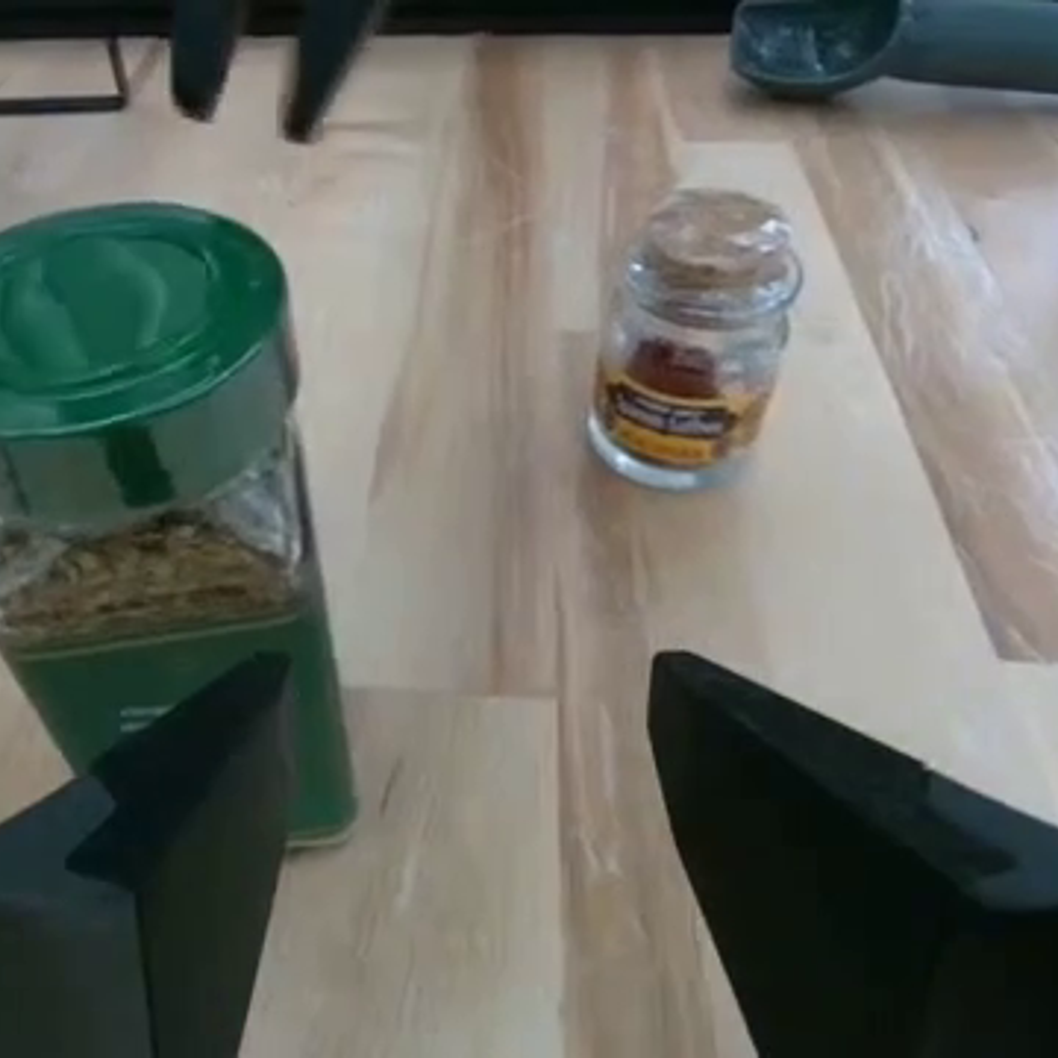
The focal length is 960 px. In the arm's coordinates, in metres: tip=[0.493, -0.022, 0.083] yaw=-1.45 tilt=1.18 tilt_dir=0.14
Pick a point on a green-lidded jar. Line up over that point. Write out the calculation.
Green-lidded jar: at (89, 339)
Where the gripper would land: (484, 972)
Gap right in the image ≈ -0.042 m
Gap up in the image ≈ 0.021 m
Image right, in the arm's axes = (cos(yaw), sin(yaw)) = (cos(-1.45), sin(-1.45)) = (0.121, -0.993)
Image up, in the arm's axes = (-sin(yaw), cos(yaw)) = (0.993, 0.121)
Move = gap right * image right + gap up * image up = -0.042 * (0.121, -0.993) + 0.021 * (0.993, 0.121) = (0.016, 0.044) m
New position = tip + move = (0.493, -0.022) + (0.016, 0.044) = (0.509, 0.022) m
Distance to move = sqrt(0.016^2 + 0.044^2) = 0.047 m
Lined up before the move (within 0.02 m)? 0.047 >= 0.02, so no
